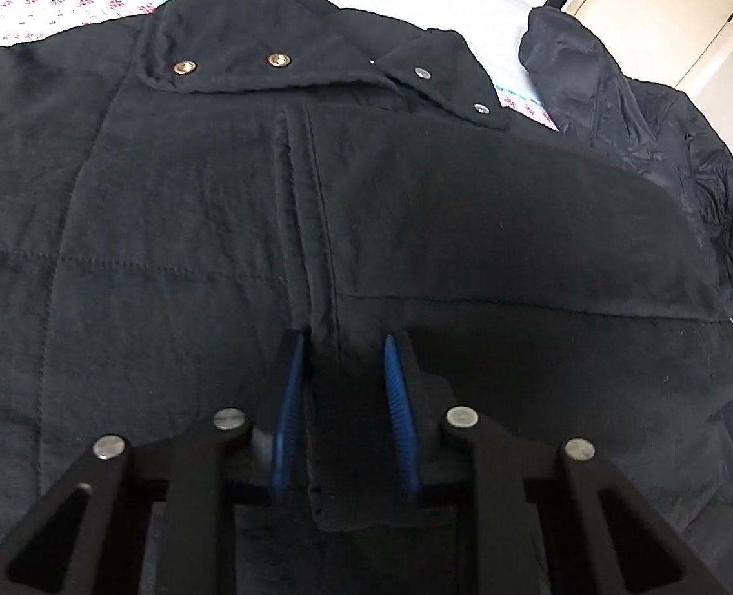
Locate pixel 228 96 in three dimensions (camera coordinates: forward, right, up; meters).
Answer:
(0.156, -0.063, 0.091)

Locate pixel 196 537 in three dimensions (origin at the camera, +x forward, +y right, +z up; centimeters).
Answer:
(4.7, -2.4, -3.7)

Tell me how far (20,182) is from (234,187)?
0.09 meters

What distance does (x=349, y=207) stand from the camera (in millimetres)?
142

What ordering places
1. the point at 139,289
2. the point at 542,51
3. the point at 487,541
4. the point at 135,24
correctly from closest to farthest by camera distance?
the point at 487,541 → the point at 139,289 → the point at 135,24 → the point at 542,51

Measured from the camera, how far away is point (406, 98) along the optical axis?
0.20 m

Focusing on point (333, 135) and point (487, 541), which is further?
point (333, 135)

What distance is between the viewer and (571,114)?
354mm

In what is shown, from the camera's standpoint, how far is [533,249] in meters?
0.17

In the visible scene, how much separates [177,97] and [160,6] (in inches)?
3.29

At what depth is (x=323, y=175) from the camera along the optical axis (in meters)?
0.14

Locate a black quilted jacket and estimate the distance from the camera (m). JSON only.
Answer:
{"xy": [166, 227], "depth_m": 0.121}

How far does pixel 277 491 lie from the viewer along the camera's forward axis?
0.215ft

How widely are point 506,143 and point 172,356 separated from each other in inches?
7.53

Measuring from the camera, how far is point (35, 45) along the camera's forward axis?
128mm

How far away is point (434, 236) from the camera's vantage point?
15.1 centimetres

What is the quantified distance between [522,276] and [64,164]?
0.635 feet

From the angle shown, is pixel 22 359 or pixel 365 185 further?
pixel 365 185
